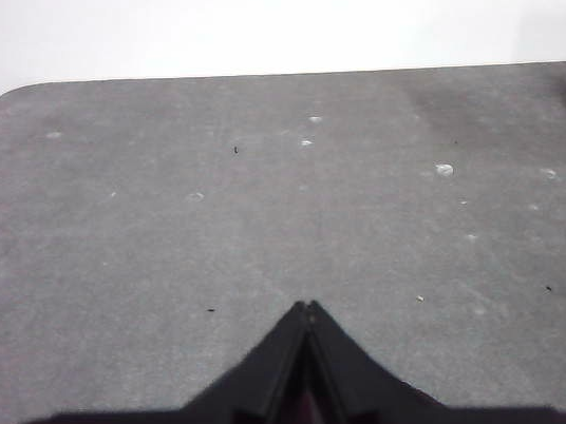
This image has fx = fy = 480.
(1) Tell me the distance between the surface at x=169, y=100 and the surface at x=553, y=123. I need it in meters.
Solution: 0.474
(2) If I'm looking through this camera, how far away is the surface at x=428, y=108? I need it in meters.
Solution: 0.592
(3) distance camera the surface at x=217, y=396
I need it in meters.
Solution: 0.083
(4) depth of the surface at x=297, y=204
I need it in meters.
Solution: 0.413
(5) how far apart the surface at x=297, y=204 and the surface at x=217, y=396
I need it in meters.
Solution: 0.333
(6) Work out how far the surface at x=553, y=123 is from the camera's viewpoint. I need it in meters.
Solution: 0.533
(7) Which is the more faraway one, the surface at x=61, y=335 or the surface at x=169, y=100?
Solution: surface at x=169, y=100
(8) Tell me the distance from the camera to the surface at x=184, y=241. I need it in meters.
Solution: 0.374
